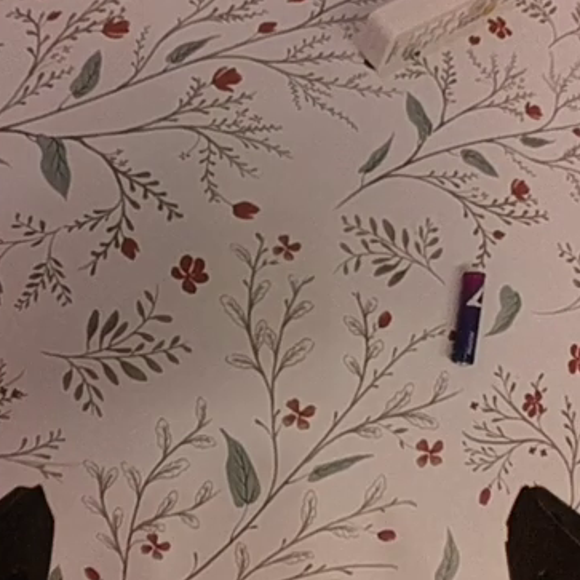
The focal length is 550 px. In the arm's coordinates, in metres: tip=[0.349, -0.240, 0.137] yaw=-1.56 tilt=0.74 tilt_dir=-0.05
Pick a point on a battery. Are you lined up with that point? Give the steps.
Battery: pixel (472, 283)
Spot straight below the gripper: (261, 464)
Offset right in the image ≈ 0.099 m
Offset up in the image ≈ 0.081 m
Image right, in the arm's axes = (cos(yaw), sin(yaw)) = (cos(-1.56), sin(-1.56)) = (0.011, -1.000)
Image up, in the arm's axes = (-sin(yaw), cos(yaw)) = (1.000, 0.011)
Move = offset right × image right + offset up × image up = 0.099 × (0.011, -1.000) + 0.081 × (1.000, 0.011) = (0.082, -0.098) m
Goal = tip + move = (0.349, -0.240) + (0.082, -0.098) = (0.431, -0.338) m
Length of the move = √(0.082² + (-0.098)²) = 0.128 m
Lined up (within 0.02 m)? 0.128 ≥ 0.02, so no
